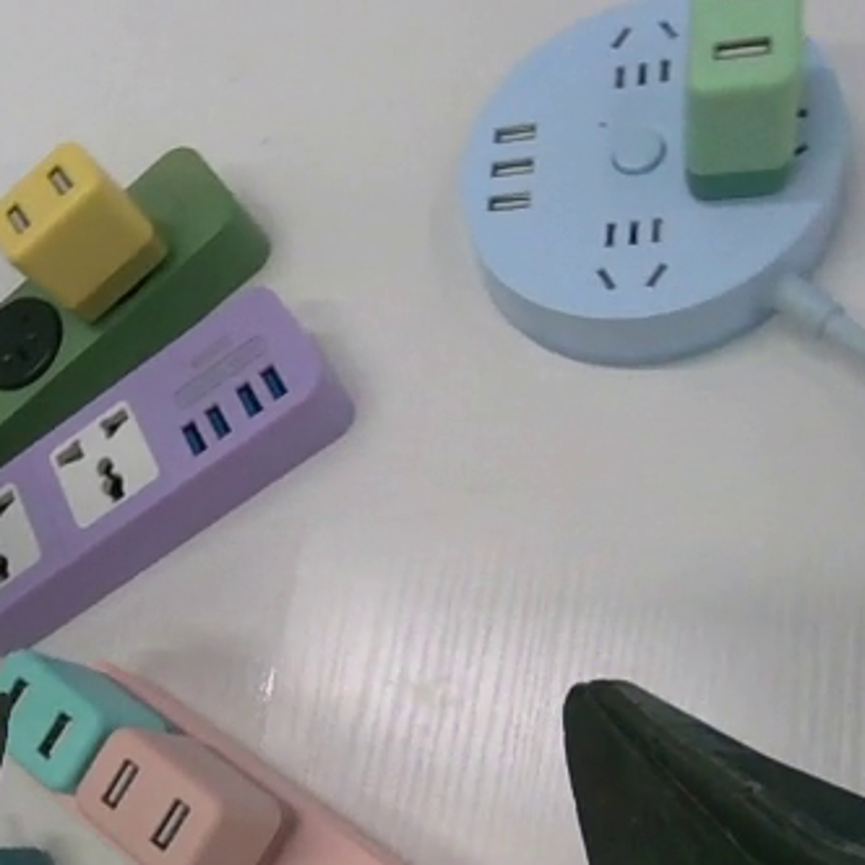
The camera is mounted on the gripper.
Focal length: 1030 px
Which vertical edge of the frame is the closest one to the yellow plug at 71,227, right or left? left
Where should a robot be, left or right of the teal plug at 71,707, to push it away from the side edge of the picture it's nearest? left
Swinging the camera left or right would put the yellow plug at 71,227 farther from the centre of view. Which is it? right
